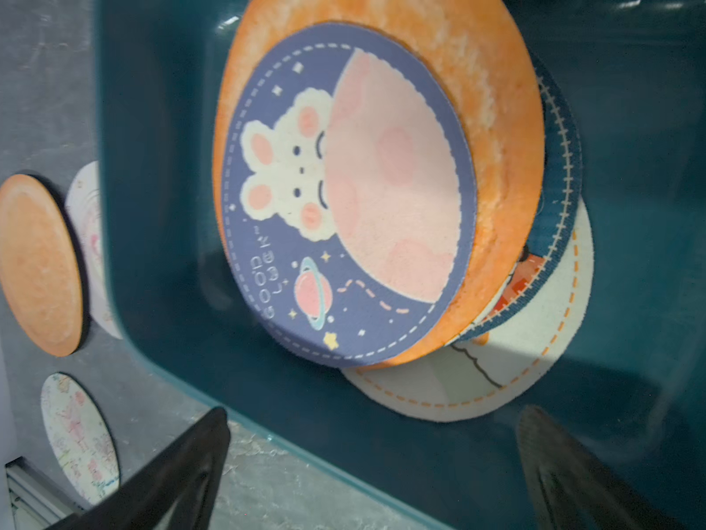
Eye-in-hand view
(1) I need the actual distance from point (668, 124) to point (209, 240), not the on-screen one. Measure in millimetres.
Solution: 293 mm
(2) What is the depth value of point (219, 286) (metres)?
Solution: 0.253 m
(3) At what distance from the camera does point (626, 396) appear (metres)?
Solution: 0.149 m
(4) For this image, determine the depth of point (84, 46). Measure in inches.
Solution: 11.5 in
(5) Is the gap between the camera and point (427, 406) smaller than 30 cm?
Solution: yes
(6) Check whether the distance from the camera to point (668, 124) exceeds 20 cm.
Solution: no
